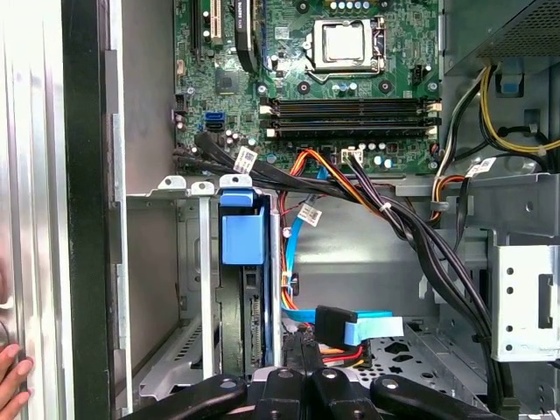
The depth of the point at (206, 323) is 190 mm.
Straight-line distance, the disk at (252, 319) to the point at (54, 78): 323 mm.
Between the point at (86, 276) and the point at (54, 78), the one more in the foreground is the point at (86, 276).
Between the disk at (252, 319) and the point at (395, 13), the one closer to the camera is the disk at (252, 319).
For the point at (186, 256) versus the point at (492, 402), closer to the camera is the point at (492, 402).
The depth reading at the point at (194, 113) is 321 mm.
